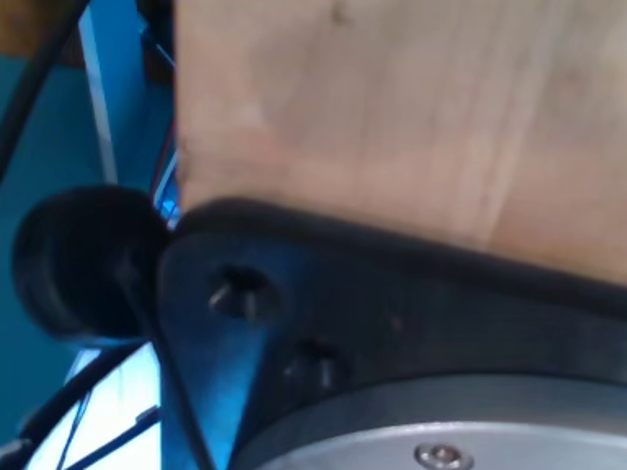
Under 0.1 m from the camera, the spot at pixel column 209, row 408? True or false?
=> false
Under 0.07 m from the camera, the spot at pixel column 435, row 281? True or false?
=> false
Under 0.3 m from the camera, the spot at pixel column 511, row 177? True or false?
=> true
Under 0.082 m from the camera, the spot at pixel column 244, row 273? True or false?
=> false
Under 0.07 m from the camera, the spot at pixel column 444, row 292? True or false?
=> false
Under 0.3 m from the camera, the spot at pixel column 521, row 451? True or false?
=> true
